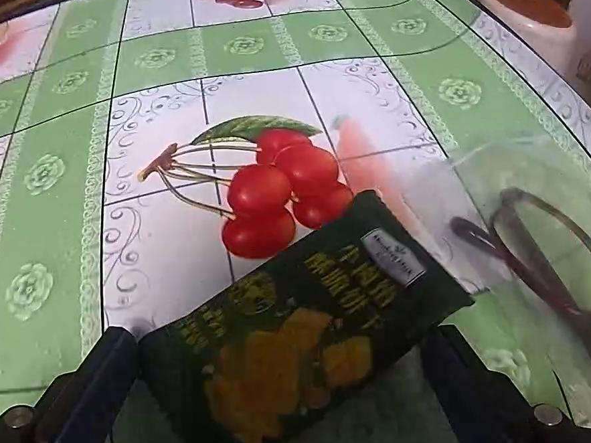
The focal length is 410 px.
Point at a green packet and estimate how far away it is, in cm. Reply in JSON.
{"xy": [241, 373], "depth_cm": 10.4}
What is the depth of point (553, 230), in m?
0.112
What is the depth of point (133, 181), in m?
0.155
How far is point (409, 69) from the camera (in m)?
0.195
